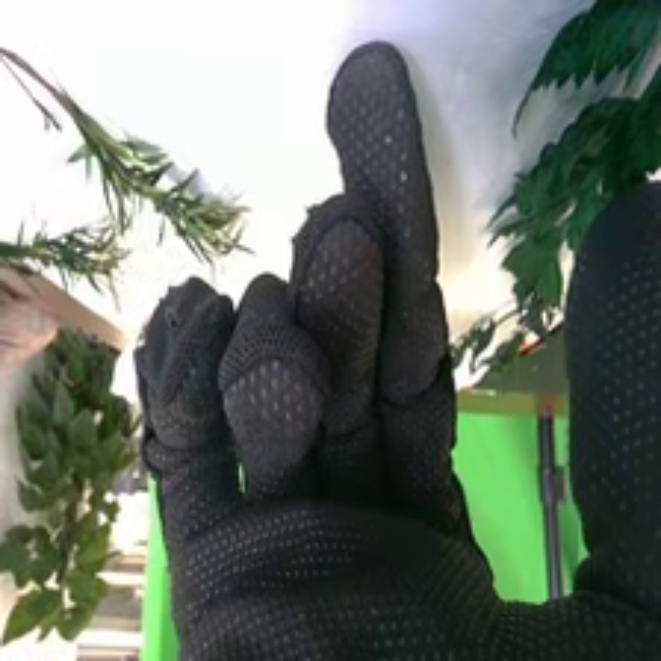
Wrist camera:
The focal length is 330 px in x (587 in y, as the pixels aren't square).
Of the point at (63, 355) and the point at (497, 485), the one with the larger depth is the point at (63, 355).
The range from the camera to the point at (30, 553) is 8 feet.
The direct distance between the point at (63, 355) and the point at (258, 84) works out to 11 feet.
